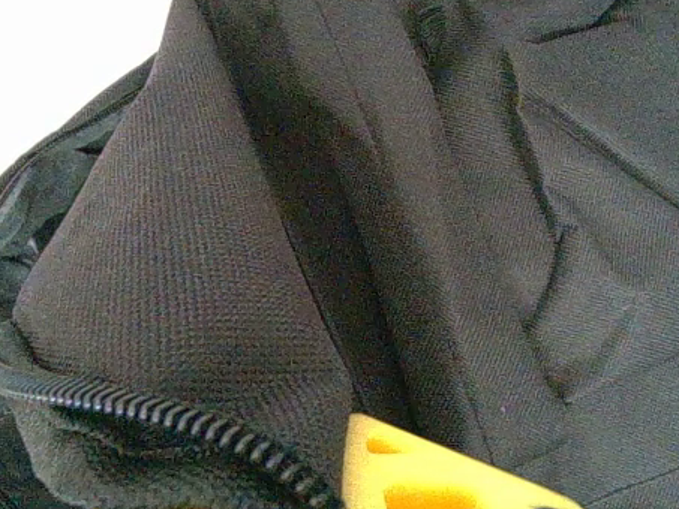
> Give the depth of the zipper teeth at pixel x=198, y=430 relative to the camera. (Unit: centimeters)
The depth is 6.1 centimeters.
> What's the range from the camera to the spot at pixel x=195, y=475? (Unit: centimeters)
It's about 6.3 centimeters away.
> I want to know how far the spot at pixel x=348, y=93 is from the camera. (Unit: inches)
Approximately 10.3 inches.
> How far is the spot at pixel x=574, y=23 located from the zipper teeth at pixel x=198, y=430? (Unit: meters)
Approximately 0.340 meters.
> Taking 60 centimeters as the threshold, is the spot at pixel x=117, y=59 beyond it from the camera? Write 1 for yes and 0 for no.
0
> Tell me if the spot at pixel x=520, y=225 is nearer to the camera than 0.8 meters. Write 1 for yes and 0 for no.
1
